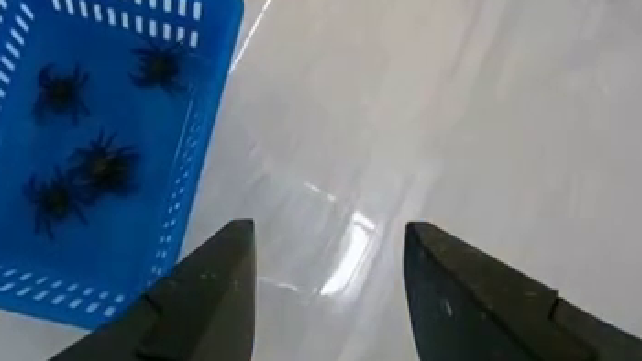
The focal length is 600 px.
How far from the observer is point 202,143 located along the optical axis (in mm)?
246

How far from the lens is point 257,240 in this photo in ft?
0.983

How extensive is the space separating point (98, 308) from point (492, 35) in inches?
10.08

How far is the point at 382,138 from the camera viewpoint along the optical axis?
0.321m

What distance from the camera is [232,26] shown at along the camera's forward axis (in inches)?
10.00

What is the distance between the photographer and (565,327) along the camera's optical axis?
0.071 metres

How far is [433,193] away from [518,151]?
0.056 m

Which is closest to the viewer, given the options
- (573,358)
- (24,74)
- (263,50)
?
(573,358)

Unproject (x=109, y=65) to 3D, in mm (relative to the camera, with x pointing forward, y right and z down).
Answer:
(292, -108, -59)

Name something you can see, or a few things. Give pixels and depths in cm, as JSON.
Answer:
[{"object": "blue plastic basket", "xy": [54, 129], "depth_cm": 28.2}]

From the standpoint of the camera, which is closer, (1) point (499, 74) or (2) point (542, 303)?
(2) point (542, 303)

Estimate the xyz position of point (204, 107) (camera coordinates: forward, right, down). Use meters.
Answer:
(0.259, -0.052, -0.033)

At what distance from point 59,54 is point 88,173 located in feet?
0.206

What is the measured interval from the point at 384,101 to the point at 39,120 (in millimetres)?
178

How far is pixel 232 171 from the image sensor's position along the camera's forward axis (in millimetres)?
302

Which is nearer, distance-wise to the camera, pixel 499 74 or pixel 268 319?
pixel 268 319

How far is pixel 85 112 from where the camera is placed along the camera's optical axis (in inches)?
11.27

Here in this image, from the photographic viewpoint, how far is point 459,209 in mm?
324
